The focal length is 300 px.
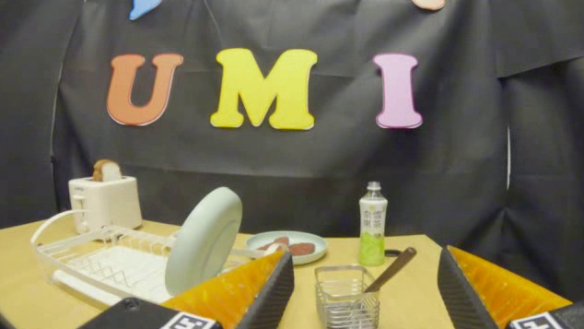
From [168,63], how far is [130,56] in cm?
19.4

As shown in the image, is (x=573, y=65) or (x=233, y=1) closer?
(x=573, y=65)

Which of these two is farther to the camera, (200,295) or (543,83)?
(543,83)

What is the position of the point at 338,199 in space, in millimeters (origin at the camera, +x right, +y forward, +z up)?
(147, 953, -131)

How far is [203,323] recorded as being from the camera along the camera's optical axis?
8.0 centimetres

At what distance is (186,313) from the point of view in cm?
8.5

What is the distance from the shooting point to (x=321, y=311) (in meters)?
0.355

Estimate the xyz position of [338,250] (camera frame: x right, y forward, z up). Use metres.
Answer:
(0.110, 0.738, -0.257)

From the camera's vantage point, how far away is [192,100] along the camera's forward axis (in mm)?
974

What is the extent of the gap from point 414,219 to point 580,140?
634 millimetres

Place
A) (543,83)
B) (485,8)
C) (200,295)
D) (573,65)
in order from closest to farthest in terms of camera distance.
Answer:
(200,295)
(573,65)
(543,83)
(485,8)

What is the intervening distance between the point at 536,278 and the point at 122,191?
4.311ft

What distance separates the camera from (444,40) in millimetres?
923

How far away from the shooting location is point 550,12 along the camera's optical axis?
22.40 inches

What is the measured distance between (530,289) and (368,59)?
1034mm

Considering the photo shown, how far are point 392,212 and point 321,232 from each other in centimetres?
25.4

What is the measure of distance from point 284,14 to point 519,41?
0.906 meters

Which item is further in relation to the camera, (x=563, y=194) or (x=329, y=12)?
(x=329, y=12)

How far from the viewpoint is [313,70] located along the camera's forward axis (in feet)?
3.190

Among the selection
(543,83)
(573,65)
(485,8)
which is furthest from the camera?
(485,8)

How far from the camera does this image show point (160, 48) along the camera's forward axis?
0.972m

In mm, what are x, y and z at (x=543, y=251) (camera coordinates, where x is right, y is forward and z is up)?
(777, 668, -364)

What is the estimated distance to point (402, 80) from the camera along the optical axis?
952 mm
